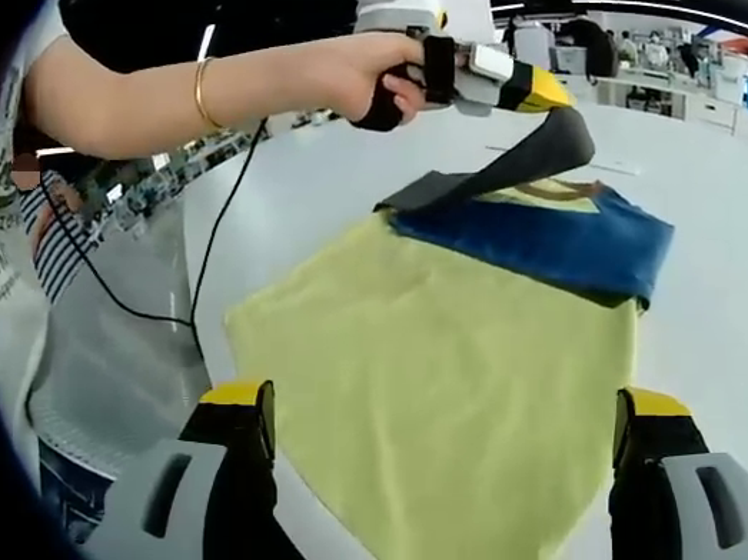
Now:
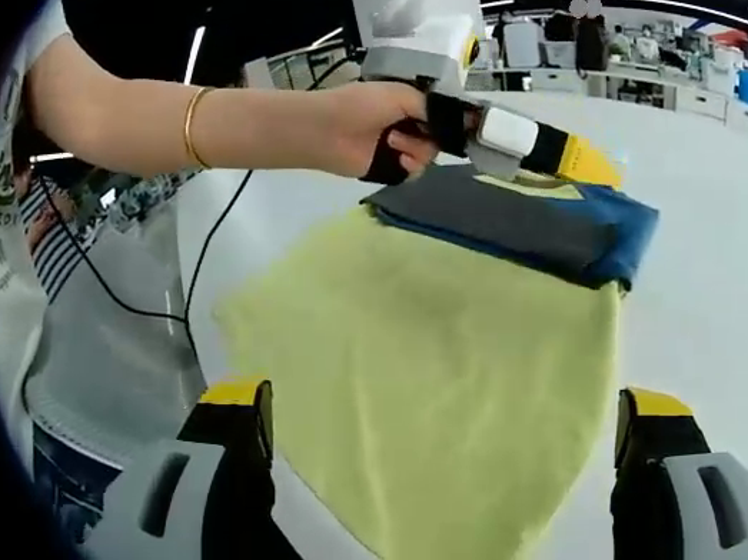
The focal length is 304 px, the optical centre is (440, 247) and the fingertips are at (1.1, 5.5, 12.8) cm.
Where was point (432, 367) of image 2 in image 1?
[449, 381]
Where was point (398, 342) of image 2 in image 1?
[414, 354]
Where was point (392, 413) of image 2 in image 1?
[408, 426]
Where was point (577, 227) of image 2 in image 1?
[594, 243]
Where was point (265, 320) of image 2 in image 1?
[276, 328]
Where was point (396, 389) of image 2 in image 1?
[413, 401]
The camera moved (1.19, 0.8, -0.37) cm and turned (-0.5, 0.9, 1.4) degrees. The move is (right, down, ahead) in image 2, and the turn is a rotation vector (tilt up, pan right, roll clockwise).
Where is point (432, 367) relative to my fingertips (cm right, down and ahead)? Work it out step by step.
Match in image 1: (449, 381)
Lens distortion: too large to triangulate
Depth ≈ 19.2 cm
Right of the camera ≈ -0.5 cm
Down from the camera ≈ 8.1 cm
Offset = (right, down, depth) - fingertips = (-0.5, 8.1, 19.2) - (1.1, 5.5, 12.8) = (-1.6, 2.6, 6.4) cm
Between the fingers? no
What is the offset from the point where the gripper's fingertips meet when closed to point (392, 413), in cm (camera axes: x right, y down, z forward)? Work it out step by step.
Match in image 1: (408, 426)
Lens distortion: too large to triangulate
Depth ≈ 16.7 cm
Right of the camera ≈ -3.0 cm
Down from the camera ≈ 10.3 cm
Offset = (right, down, depth) - fingertips = (-3.0, 10.3, 16.7) - (1.1, 5.5, 12.8) = (-4.1, 4.8, 3.9) cm
Between the fingers? no
